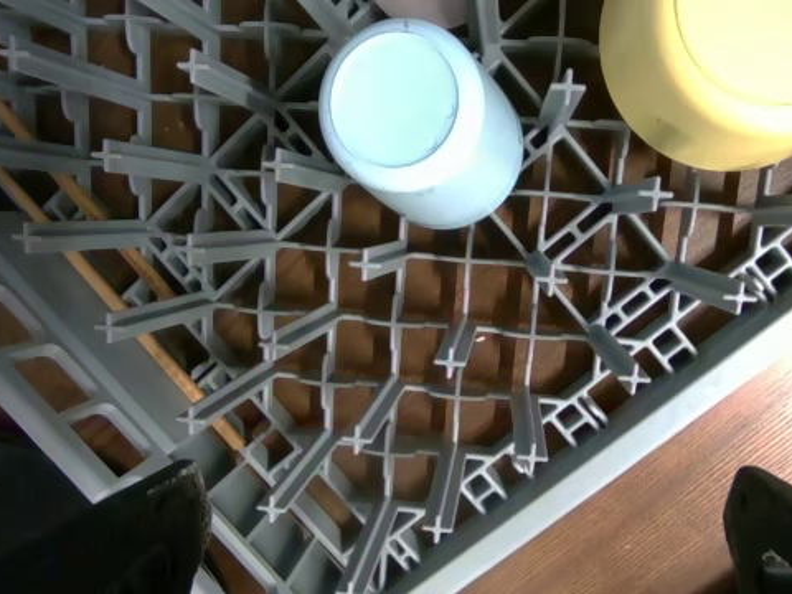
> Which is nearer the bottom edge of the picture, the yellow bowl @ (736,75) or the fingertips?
the fingertips
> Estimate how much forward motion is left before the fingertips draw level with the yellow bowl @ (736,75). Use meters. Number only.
0.141
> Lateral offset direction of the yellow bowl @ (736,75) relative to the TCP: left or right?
right
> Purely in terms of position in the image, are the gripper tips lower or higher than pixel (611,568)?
higher
